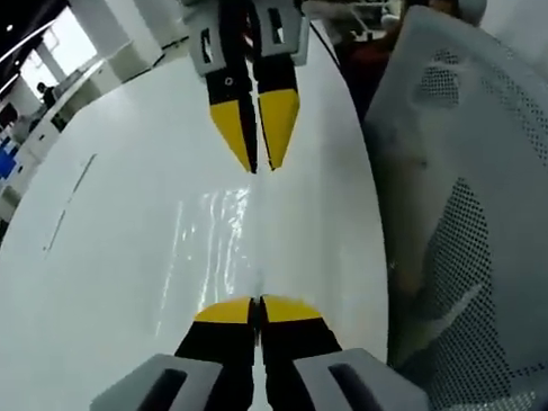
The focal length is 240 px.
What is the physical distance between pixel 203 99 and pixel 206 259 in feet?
1.096

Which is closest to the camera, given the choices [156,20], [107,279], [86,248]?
[107,279]

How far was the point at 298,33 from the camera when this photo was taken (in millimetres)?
112

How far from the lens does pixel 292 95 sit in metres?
0.126

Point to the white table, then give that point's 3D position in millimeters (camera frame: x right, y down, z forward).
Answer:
[100, 287], at (-230, 118, 246)

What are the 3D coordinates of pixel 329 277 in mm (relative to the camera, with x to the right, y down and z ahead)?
(48, 62, 196)

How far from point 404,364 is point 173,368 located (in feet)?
0.643

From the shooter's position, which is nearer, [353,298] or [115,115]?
[353,298]

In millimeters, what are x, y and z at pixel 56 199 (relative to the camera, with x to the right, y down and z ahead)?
(-545, -1, 416)

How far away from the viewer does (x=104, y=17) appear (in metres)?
2.301

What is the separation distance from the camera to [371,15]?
109.8 centimetres

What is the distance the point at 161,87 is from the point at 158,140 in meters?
0.279

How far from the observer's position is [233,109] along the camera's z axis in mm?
136

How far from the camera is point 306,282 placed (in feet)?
0.654

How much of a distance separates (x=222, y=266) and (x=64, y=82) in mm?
4740

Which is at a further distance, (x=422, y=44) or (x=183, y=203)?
(x=183, y=203)

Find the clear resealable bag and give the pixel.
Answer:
(224, 253)

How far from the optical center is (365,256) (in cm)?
19.7

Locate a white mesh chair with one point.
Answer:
(494, 208)

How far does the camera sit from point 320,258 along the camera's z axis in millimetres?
208
